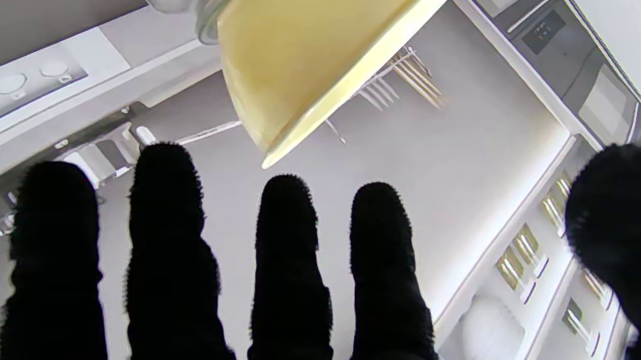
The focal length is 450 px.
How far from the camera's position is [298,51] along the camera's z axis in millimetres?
140

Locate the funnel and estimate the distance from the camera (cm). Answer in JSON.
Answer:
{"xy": [323, 24], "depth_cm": 13.6}

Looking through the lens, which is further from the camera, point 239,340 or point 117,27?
point 117,27

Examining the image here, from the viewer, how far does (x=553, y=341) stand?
63.4 centimetres

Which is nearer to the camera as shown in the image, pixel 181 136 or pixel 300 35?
pixel 300 35

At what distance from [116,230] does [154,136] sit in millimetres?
103

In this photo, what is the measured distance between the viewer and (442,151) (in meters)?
0.621

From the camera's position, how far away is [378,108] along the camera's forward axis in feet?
1.915

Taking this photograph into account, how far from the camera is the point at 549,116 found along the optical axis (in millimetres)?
796

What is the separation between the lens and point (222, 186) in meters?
0.449

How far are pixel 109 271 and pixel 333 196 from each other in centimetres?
24.7

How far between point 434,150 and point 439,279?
0.553ft

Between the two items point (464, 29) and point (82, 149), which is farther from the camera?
point (464, 29)

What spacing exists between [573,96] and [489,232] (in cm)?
40.6

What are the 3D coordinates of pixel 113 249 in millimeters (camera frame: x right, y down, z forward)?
(-190, 64, 387)

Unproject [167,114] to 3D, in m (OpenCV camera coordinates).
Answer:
(-0.161, -0.068, 0.447)

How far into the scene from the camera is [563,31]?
94.9cm

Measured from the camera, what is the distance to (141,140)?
0.426 meters
